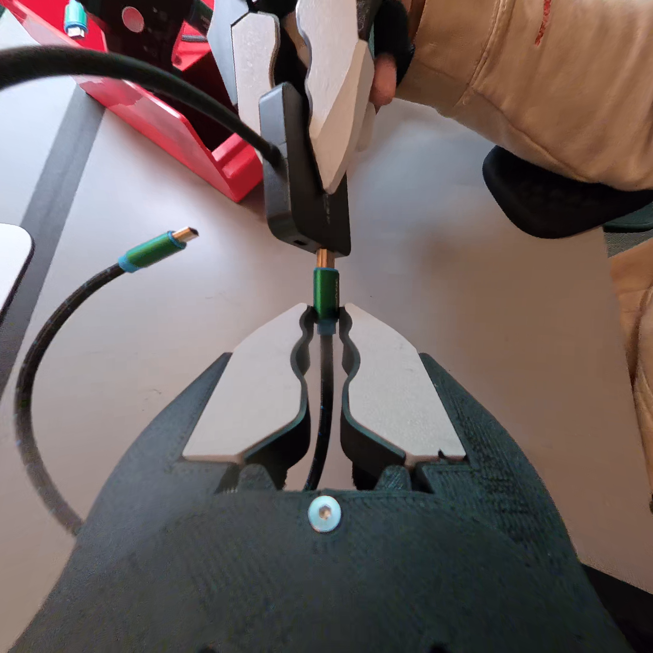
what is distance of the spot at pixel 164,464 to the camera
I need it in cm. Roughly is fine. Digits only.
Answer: 6
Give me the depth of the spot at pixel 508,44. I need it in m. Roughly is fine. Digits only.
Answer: 0.19
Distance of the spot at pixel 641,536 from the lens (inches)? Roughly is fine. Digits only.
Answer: 8
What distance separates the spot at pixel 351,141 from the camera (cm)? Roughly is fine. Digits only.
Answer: 12
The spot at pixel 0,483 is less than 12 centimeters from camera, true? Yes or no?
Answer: No
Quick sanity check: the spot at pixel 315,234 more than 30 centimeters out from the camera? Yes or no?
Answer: No
